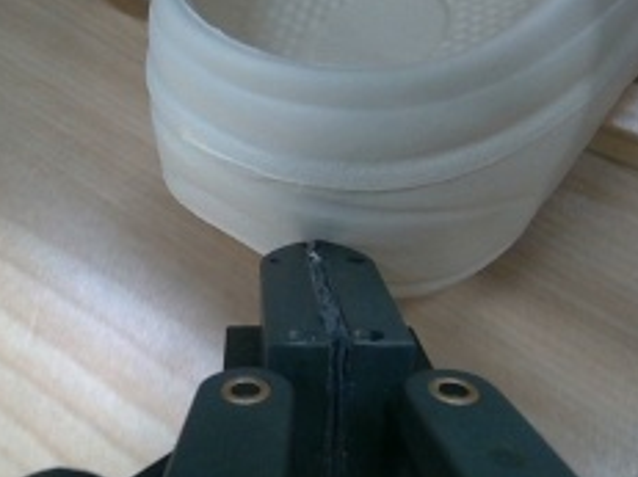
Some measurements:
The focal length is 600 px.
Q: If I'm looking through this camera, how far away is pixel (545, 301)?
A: 14cm
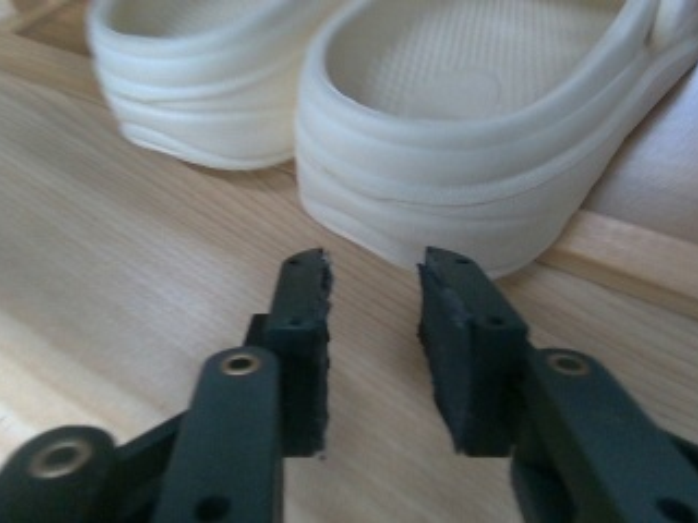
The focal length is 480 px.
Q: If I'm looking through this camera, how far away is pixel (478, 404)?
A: 8cm
